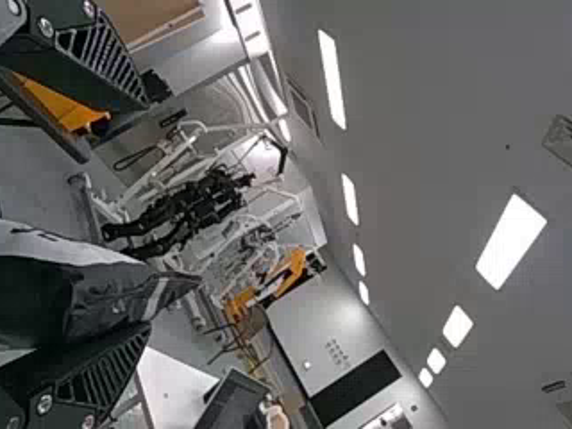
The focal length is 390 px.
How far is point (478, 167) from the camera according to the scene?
2.849m

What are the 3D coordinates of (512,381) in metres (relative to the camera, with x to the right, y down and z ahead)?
(2.503, 1.855, 4.247)

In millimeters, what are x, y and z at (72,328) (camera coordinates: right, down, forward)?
(-78, 42, 143)

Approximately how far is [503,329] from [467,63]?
2.754 metres

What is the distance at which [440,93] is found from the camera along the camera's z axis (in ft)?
9.236

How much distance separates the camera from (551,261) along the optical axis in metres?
2.671

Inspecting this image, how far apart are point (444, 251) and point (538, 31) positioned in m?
2.640

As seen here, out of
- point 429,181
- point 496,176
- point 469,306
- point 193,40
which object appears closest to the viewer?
point 496,176

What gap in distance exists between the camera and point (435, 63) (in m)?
2.701

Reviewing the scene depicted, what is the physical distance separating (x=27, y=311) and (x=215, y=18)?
542.3cm

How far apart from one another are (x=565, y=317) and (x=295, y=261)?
11.877ft

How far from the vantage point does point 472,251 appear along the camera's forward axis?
358.7 centimetres

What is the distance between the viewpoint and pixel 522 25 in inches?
76.59

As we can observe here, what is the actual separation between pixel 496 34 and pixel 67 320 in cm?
255.0

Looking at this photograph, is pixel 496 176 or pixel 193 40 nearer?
pixel 496 176

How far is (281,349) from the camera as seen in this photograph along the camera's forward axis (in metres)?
7.054

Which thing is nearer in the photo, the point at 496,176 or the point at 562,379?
the point at 496,176

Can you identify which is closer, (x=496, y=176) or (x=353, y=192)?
(x=496, y=176)

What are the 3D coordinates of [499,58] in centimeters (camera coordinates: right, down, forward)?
(121.1, -88.8, 216.9)

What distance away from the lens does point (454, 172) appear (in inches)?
125.00

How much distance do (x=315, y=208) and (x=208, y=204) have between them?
412.9 centimetres

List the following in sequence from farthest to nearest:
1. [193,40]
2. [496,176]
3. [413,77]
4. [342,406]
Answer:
[342,406] > [193,40] > [413,77] > [496,176]

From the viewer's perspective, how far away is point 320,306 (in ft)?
24.059
